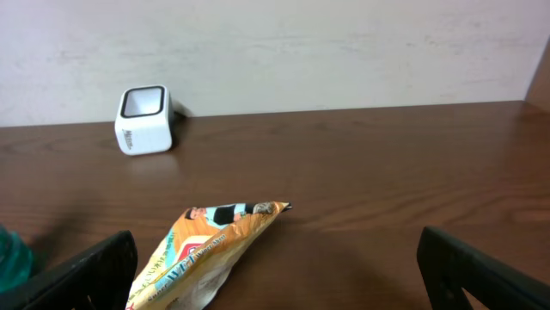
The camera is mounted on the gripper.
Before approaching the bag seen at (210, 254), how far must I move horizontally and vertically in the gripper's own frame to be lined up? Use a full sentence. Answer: Aligning the claw with the bag seen at (210, 254) in the tool frame takes 47mm to the left and 84mm down.
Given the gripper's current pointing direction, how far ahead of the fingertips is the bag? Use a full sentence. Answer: Only counting the approach direction, the bag is forward of the fingertip plane by 86mm.
